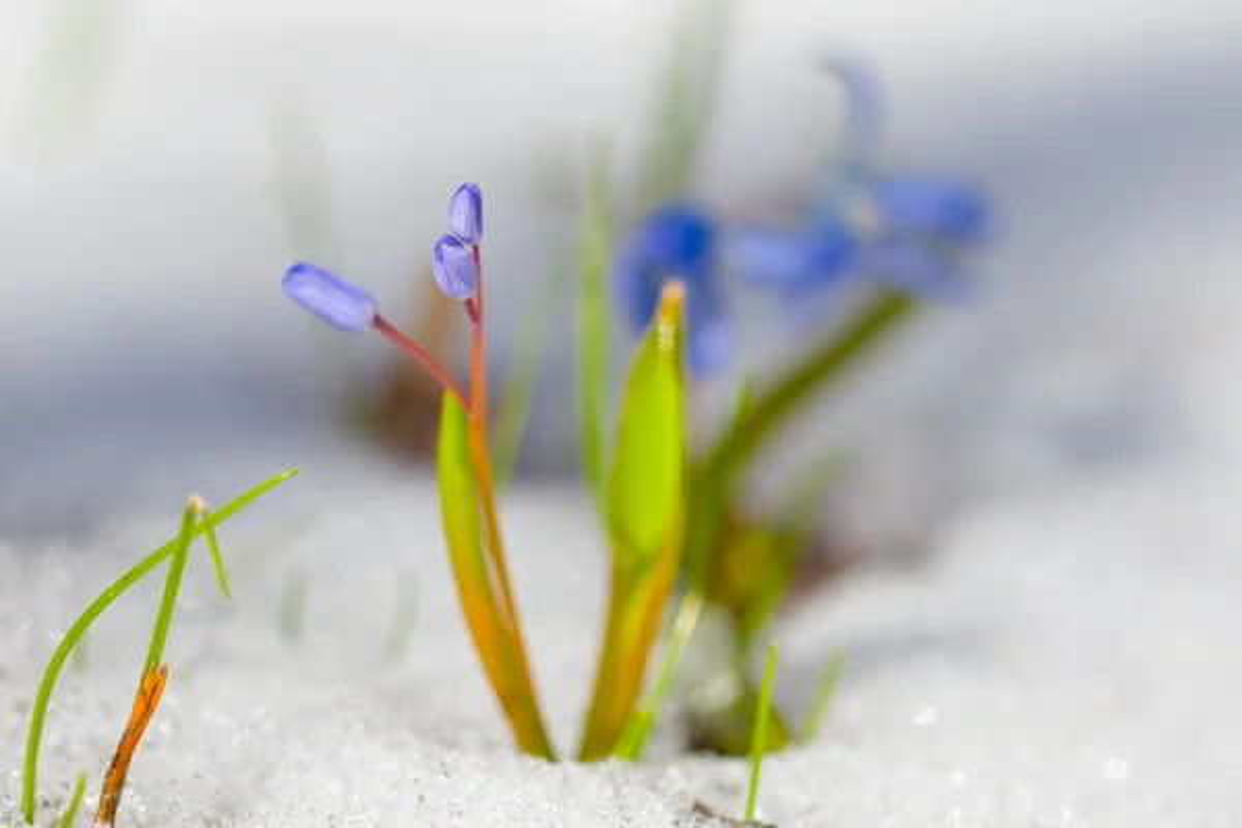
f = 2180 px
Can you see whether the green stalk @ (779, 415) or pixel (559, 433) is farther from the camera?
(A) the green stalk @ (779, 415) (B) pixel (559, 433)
B
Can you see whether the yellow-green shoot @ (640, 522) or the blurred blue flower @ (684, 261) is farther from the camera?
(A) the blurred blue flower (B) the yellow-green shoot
A
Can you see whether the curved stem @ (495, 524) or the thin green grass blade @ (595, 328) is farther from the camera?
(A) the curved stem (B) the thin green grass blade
B
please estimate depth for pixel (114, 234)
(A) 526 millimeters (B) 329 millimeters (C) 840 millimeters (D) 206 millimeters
B
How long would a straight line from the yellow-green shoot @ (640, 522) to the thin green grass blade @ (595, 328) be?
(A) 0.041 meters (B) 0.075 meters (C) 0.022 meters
A
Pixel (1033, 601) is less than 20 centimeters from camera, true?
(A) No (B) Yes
A
